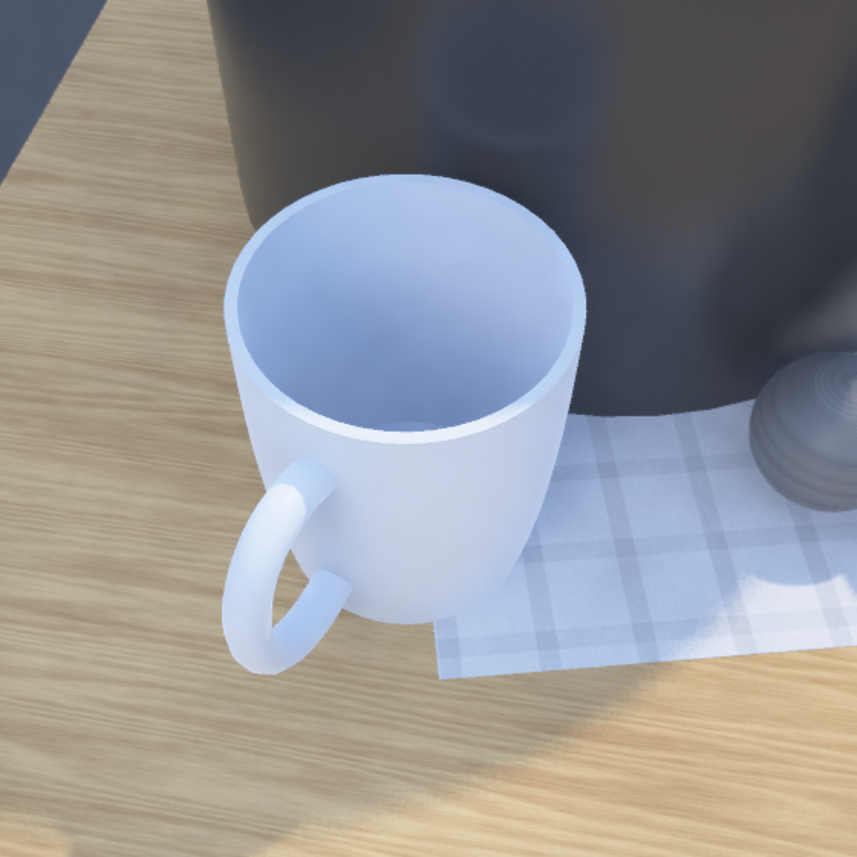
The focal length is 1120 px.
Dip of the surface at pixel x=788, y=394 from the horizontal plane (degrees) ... 48 degrees
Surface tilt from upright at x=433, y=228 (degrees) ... 0 degrees
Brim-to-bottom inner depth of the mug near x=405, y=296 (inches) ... 3.4 in
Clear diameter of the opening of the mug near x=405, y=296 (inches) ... 2.8 in
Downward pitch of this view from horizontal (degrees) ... 54 degrees
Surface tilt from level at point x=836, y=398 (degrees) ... 21 degrees
